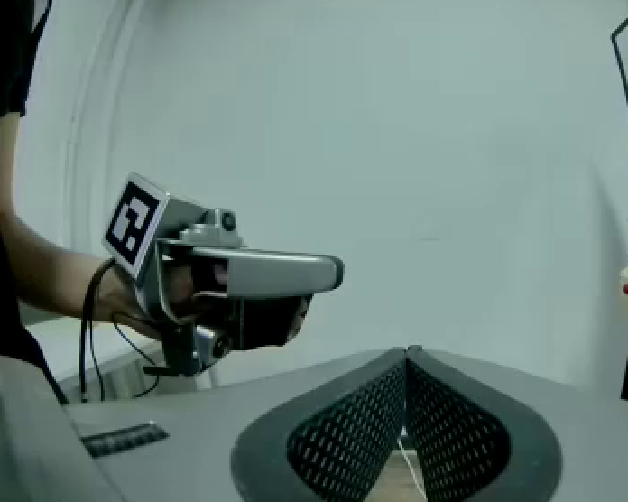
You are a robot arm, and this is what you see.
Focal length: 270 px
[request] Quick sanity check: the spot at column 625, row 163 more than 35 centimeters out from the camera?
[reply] Yes.
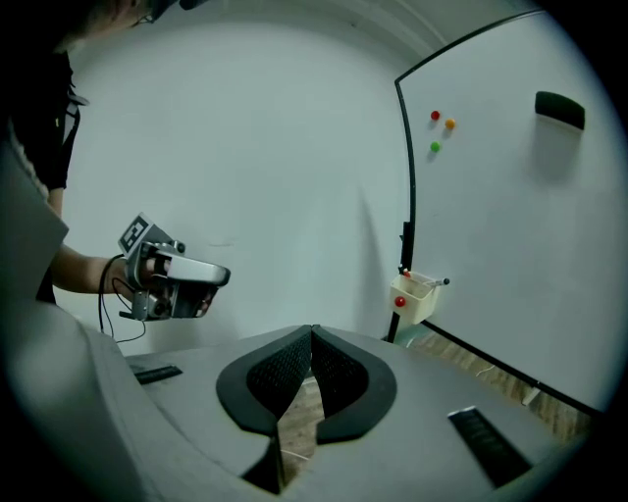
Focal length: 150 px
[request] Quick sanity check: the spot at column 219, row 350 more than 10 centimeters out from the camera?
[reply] No.
